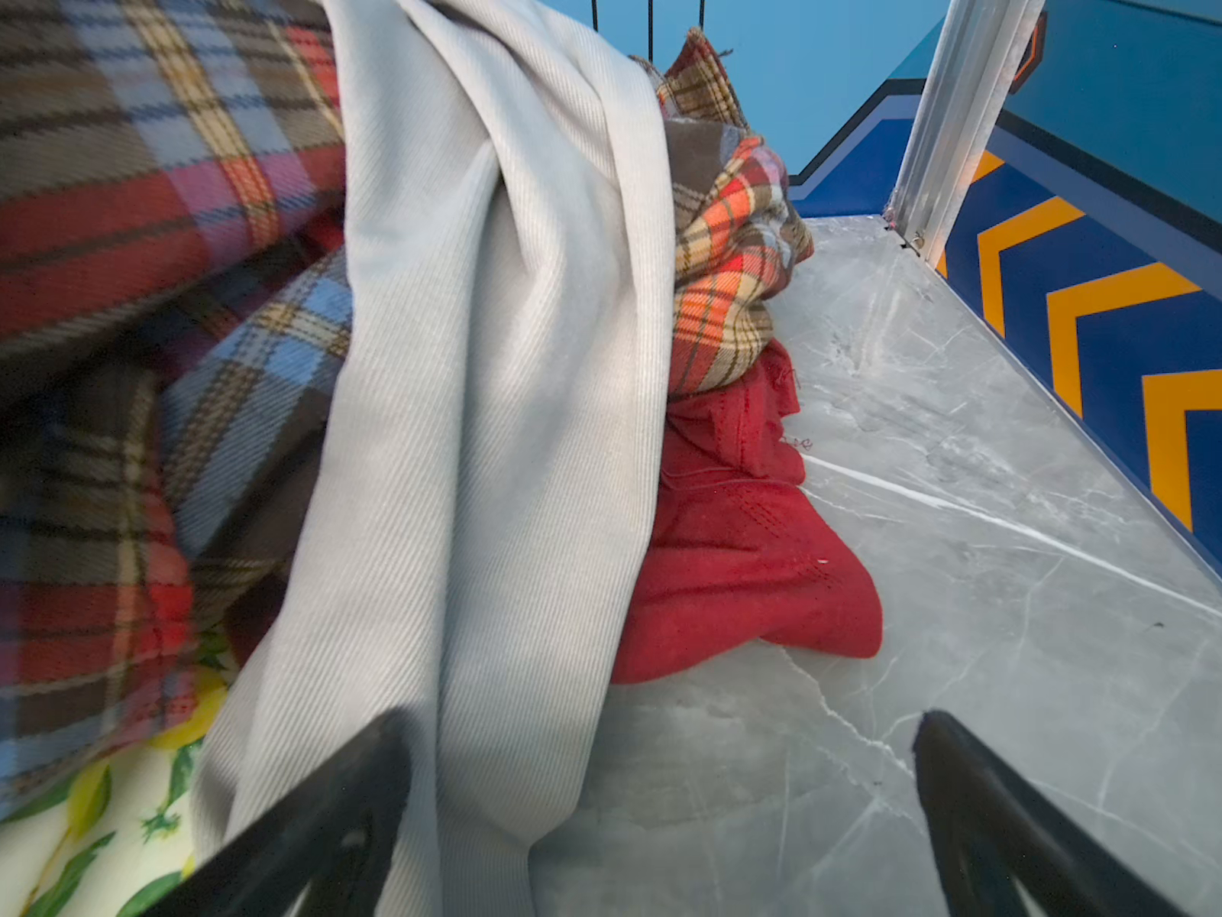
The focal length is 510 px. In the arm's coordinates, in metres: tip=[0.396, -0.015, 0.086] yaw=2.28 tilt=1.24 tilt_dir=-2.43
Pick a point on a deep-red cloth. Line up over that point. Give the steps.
Deep-red cloth: at (751, 571)
Where the gripper would land: (654, 825)
Gap right in the image: about 0.032 m
Gap up in the image: about 0.062 m
Image right, in the arm's axes = (cos(yaw), sin(yaw)) = (cos(2.28), sin(2.28)) = (-0.651, 0.759)
Image up, in the arm's axes = (-sin(yaw), cos(yaw)) = (-0.759, -0.651)
Move = gap right * image right + gap up * image up = 0.032 * (-0.651, 0.759) + 0.062 * (-0.759, -0.651) = (-0.068, -0.016) m
Target = tip + move = (0.396, -0.015) + (-0.068, -0.016) = (0.328, -0.031) m
Length of the move = sqrt((-0.068)^2 + (-0.016)^2) = 0.070 m
Lined up before the move (within 0.02 m)? 0.070 >= 0.02, so no
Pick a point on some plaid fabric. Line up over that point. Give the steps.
Plaid fabric: at (746, 240)
Where the gripper would land: (654, 825)
Gap right in the image: about 0.030 m
Gap up in the image: about 0.130 m
Image right, in the arm's axes = (cos(yaw), sin(yaw)) = (cos(2.28), sin(2.28)) = (-0.651, 0.759)
Image up, in the arm's axes = (-sin(yaw), cos(yaw)) = (-0.759, -0.651)
Move = gap right * image right + gap up * image up = 0.030 * (-0.651, 0.759) + 0.130 * (-0.759, -0.651) = (-0.118, -0.062) m
Target = tip + move = (0.396, -0.015) + (-0.118, -0.062) = (0.278, -0.077) m
Length of the move = sqrt((-0.118)^2 + (-0.062)^2) = 0.133 m
Lined up before the move (within 0.02 m)? 0.133 >= 0.02, so no
